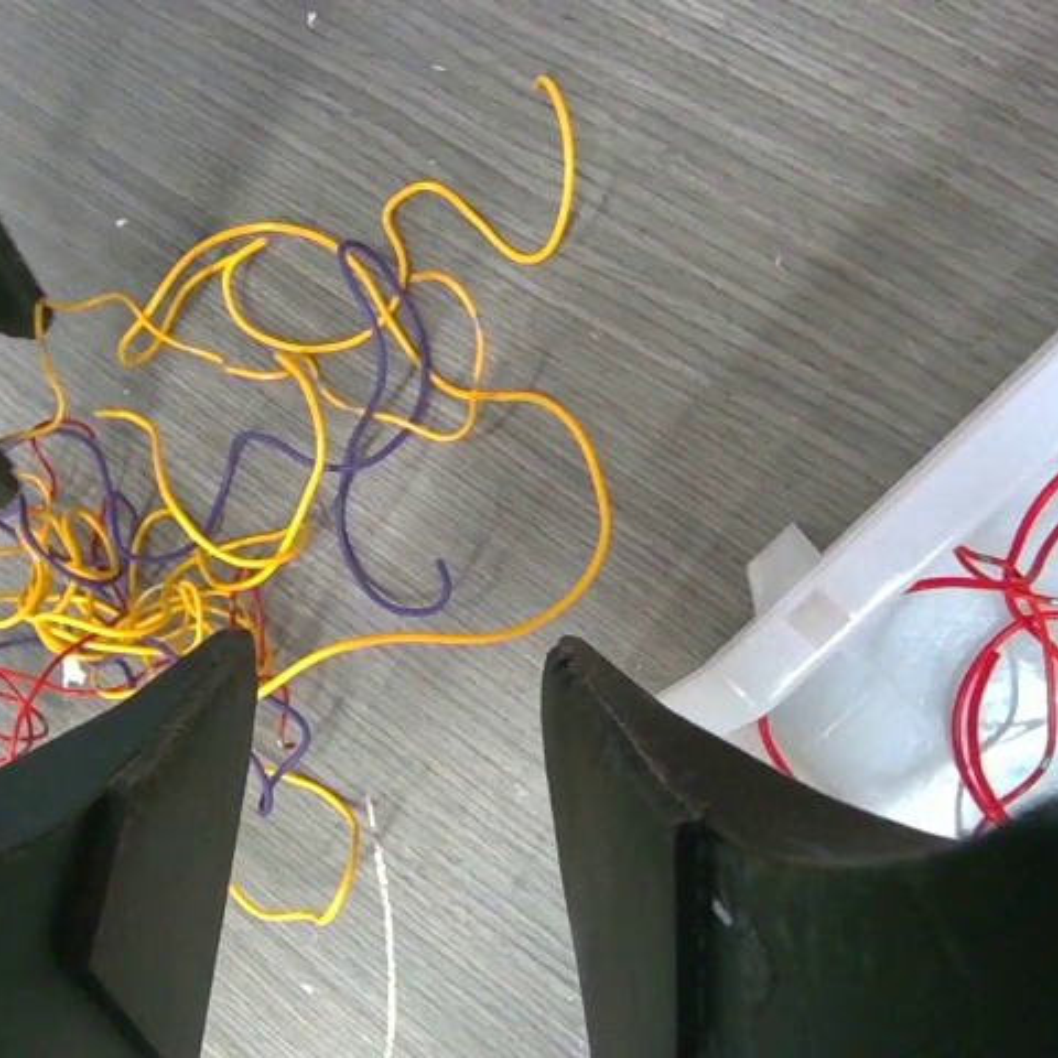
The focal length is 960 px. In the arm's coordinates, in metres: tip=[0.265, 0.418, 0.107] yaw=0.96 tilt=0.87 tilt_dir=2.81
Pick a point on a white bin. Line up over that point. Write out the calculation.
White bin: pixel (783, 673)
Spot straight below the gripper: (511, 596)
Offset right in the picture ≈ 0.058 m
Offset up in the picture ≈ -0.002 m
Picture right, in the arm's axes = (cos(yaw), sin(yaw)) = (cos(0.96), sin(0.96)) = (0.574, 0.819)
Picture up, in the arm's axes = (-sin(yaw), cos(yaw)) = (-0.819, 0.574)
Move = offset right · picture right + offset up · picture up = 0.058 · (0.574, 0.819) + (-0.002) · (-0.819, 0.574) = (0.035, 0.046) m
New position = tip + move = (0.265, 0.418) + (0.035, 0.046) = (0.300, 0.464) m
Distance to move = √(0.035² + 0.046²) = 0.058 m
Lined up to begin with (within 0.02 m)? 0.058 ≥ 0.02, so no
